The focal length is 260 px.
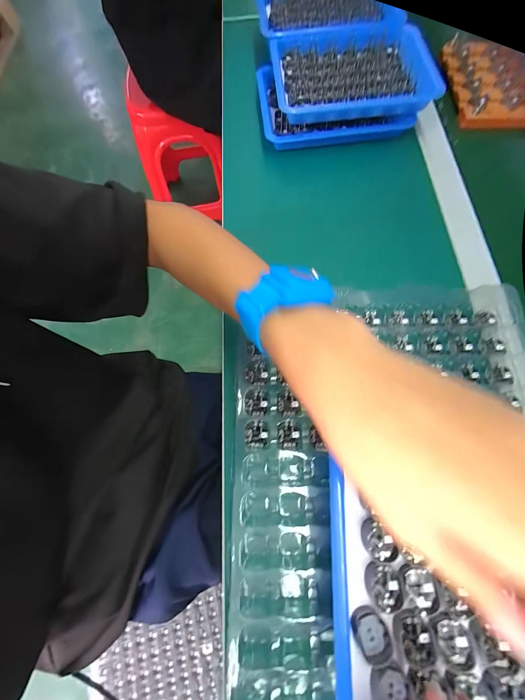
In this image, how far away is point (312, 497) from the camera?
23.2 cm

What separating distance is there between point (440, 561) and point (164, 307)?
1032 millimetres

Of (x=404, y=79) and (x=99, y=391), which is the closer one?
(x=99, y=391)

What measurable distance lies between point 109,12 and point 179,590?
4.012ft

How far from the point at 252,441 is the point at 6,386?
21.4cm

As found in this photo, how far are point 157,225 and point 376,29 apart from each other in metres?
0.45

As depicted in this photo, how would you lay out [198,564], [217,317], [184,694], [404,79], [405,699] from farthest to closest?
[217,317] > [184,694] > [404,79] > [198,564] > [405,699]

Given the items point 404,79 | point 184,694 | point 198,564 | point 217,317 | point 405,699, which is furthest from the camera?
point 217,317

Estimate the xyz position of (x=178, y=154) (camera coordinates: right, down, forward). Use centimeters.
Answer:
(-36.5, -84.7, 110.7)

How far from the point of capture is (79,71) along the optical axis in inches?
67.83

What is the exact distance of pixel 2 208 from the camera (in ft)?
0.49

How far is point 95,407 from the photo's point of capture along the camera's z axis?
28.6 cm

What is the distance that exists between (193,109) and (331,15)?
0.51m

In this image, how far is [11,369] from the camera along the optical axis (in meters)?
0.20

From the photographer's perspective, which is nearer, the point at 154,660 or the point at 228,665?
the point at 228,665

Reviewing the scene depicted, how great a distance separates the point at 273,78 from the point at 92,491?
625 millimetres

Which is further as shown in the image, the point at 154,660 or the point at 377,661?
the point at 154,660

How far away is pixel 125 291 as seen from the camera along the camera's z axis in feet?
0.79

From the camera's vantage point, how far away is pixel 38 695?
2.295 feet

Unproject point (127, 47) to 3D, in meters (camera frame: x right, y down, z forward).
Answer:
(-0.356, -0.798, 0.675)

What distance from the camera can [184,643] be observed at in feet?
2.03

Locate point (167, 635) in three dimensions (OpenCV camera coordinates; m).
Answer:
(-0.233, 0.699, 0.628)

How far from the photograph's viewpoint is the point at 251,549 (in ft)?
0.79
